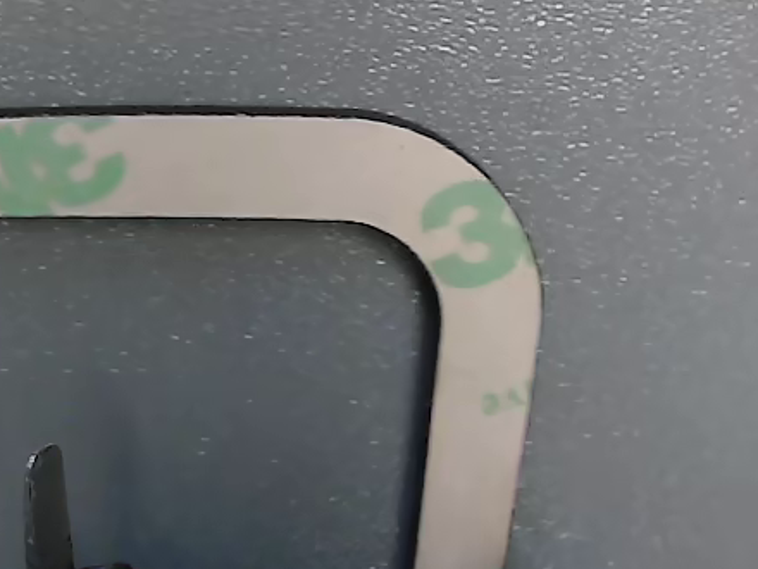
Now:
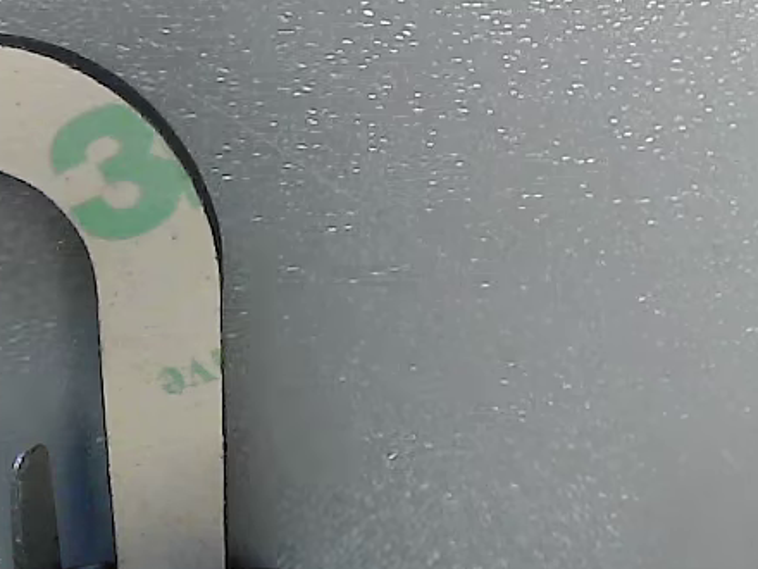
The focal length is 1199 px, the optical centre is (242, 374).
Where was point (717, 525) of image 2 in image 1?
out of view
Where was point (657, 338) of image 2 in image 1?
out of view
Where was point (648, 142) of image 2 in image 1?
out of view
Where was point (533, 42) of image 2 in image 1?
[708, 164]
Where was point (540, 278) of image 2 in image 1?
[699, 361]
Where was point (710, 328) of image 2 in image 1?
out of view
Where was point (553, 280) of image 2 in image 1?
[709, 362]
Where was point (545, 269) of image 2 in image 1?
[703, 353]
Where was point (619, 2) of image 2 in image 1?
out of view
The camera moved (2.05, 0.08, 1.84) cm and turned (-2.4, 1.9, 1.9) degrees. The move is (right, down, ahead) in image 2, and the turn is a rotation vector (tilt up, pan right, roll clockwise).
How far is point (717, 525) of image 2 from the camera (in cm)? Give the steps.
Same point in image 1: out of view, so can't triangulate
Depth by eye: about 13.4 cm
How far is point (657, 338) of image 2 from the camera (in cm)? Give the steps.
Same point in image 1: out of view, so can't triangulate
Depth by eye: about 12.2 cm
